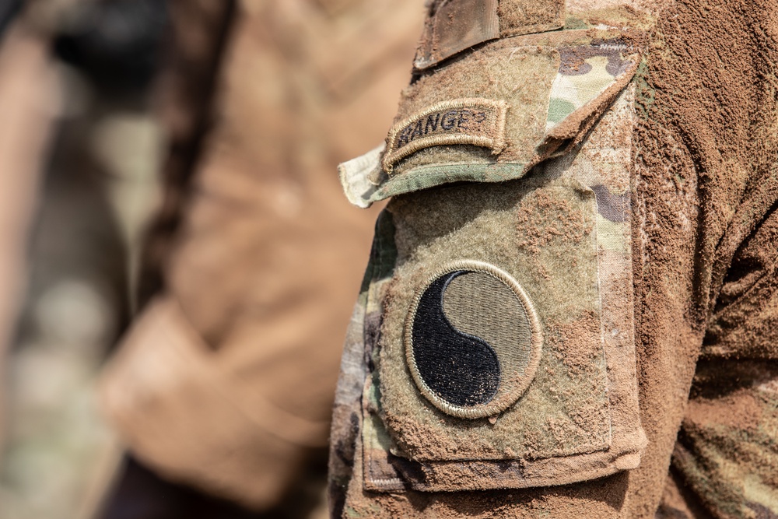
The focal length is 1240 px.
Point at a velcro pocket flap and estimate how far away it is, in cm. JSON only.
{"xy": [492, 114], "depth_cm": 49.9}
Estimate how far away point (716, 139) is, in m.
0.51
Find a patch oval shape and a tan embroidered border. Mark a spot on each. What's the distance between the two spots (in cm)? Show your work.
Patch oval shape: at (472, 339), depth ~ 50.2 cm
Tan embroidered border: at (501, 394), depth ~ 49.3 cm
Gap across the image ~ 2.4 cm
Depth gap = 50.2 - 49.3 = 0.9 cm
Straight-line distance = sqrt(gap across the image**2 + depth gap**2) = sqrt(2.4**2 + 0.9**2) = 2.6 cm
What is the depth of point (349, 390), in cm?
55.8
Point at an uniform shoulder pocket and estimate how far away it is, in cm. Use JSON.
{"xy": [506, 282], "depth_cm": 49.3}
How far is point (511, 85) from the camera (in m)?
0.50
